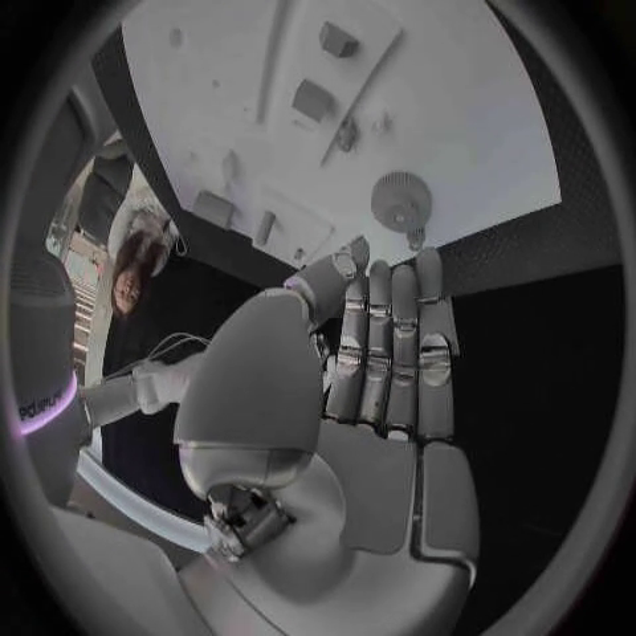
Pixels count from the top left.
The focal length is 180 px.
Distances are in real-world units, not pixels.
d(the point at (207, 196), the point at (433, 155)): 27.3 centimetres
disc (x, y): (399, 202)
the point at (264, 236) camera distance: 20.7 centimetres
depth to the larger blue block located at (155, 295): Not in the image
